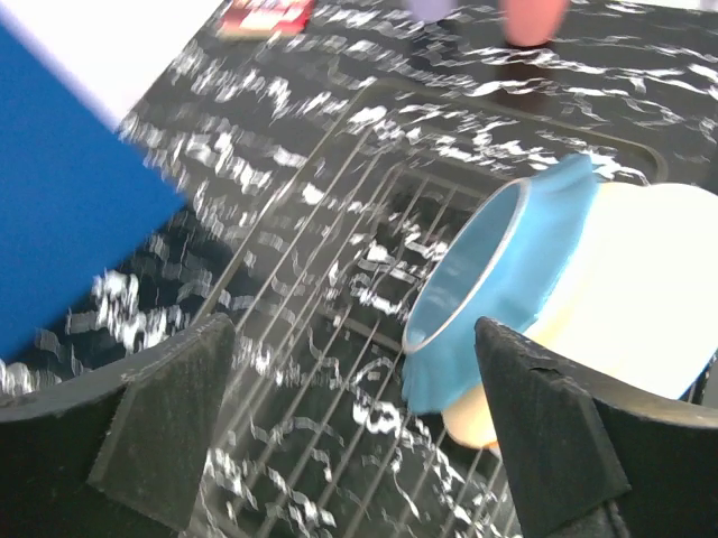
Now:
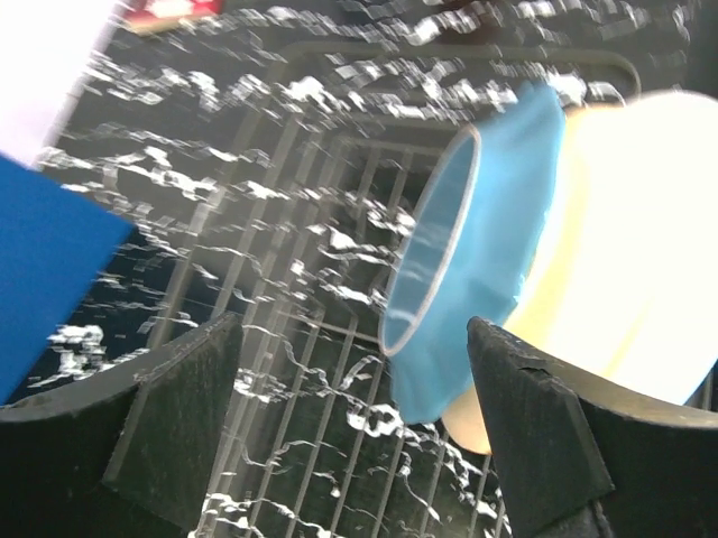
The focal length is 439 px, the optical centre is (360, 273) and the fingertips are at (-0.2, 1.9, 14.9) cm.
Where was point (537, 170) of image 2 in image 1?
[569, 222]
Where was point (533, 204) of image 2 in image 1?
[564, 245]
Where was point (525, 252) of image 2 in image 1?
[551, 281]
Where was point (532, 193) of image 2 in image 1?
[562, 238]
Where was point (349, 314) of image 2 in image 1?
[373, 316]
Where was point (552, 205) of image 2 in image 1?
[576, 251]
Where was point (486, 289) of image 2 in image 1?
[513, 305]
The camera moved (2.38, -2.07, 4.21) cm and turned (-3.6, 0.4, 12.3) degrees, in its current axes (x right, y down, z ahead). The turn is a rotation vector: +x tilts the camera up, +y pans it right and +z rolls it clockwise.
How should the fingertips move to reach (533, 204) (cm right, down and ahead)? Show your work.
Match in image 1: (564, 245)
Lens distortion: small
Without the rotation = (564, 245) rotated by (3.6, -0.4, -12.3) degrees = (548, 175)
Parallax in y = 175 − 204 = -29 px
Pixels from centre = 175 − 273 = -98 px
Depth = (focal length × move down − pixels from centre × move ahead) ÷ parallax = (439 × (-2.07) − (-98) × 4.21) ÷ (-29) = (-908.73 − (-412.58)) ÷ (-29) = -496.15 ÷ (-29) = 17.1 cm
Right of the camera = (x − centre x) × depth ÷ focal length = (533 − 360) × 17.1 ÷ 439 = 6.7 cm
Down from the camera = (y − centre y) × depth ÷ focal length = (204 − 273) × 17.1 ÷ 439 = -2.7 cm
Offset = (right, down, depth) − fingertips = (6.7, -2.7, 17.1) − (-0.2, 1.9, 14.9) = (6.9, -4.6, 2.2) cm
Between the fingers? no
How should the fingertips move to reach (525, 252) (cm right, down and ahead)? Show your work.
Match in image 1: (551, 281)
Lens distortion: small
Without the rotation = (551, 281) rotated by (3.6, -0.4, -12.3) degrees = (542, 213)
Parallax in y = 213 − 252 = -39 px
Pixels from centre = 213 − 273 = -60 px
Depth = (focal length × move down − pixels from centre × move ahead) ÷ parallax = (439 × (-2.07) − (-60) × 4.21) ÷ (-39) = (-908.73 − (-252.6)) ÷ (-39) = -656.13 ÷ (-39) = 16.8 cm
Right of the camera = (x − centre x) × depth ÷ focal length = (525 − 360) × 16.8 ÷ 439 = 6.3 cm
Down from the camera = (y − centre y) × depth ÷ focal length = (252 − 273) × 16.8 ÷ 439 = -0.8 cm
Offset = (right, down, depth) − fingertips = (6.3, -0.8, 16.8) − (-0.2, 1.9, 14.9) = (6.5, -2.7, 1.9) cm
Between the fingers? no
